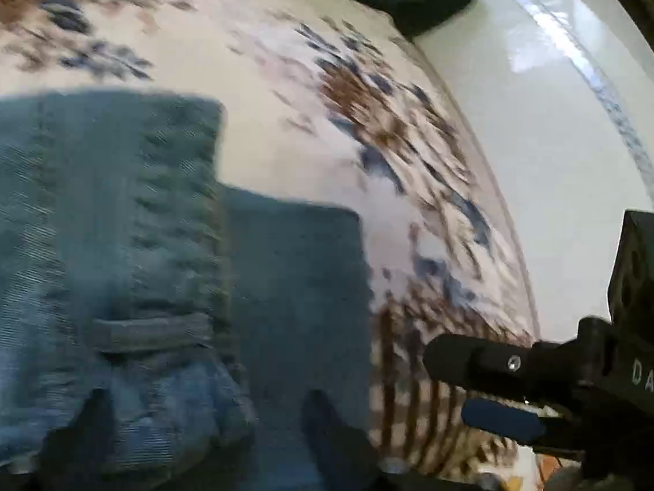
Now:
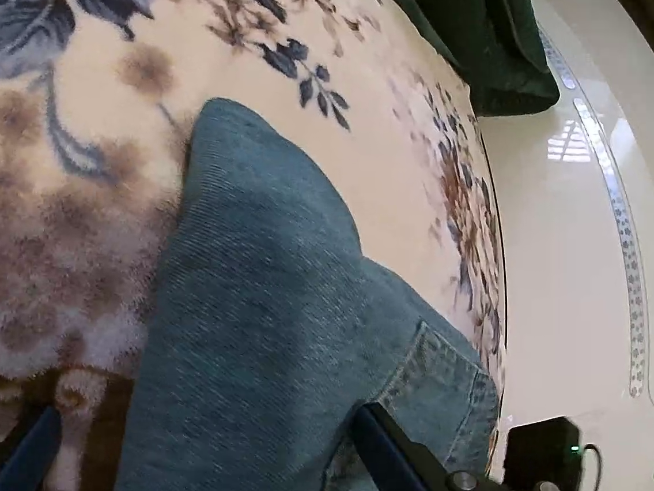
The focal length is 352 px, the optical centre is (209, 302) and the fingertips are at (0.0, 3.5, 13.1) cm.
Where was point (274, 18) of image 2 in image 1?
[77, 34]
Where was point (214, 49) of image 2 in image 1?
[18, 79]
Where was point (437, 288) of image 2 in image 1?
[320, 171]
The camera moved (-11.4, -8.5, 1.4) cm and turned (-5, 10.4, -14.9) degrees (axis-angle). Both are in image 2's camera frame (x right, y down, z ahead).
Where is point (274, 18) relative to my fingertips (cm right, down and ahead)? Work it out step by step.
Same point in image 1: (77, 34)
Lens distortion: too large to triangulate
Depth by eye ≈ 15.1 cm
Right of the camera ≈ 3.8 cm
Down from the camera ≈ -16.4 cm
Offset = (right, down, depth) − fingertips = (3.8, -16.4, 15.1) − (0.0, 3.5, 13.1) = (3.8, -19.9, 2.0) cm
Between the fingers? no
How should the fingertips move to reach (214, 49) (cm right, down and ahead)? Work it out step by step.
Same point in image 1: (18, 79)
Lens distortion: too large to triangulate
Depth by eye ≈ 12.5 cm
Right of the camera ≈ 0.2 cm
Down from the camera ≈ -11.1 cm
Offset = (right, down, depth) − fingertips = (0.2, -11.1, 12.5) − (0.0, 3.5, 13.1) = (0.2, -14.6, -0.6) cm
Between the fingers? no
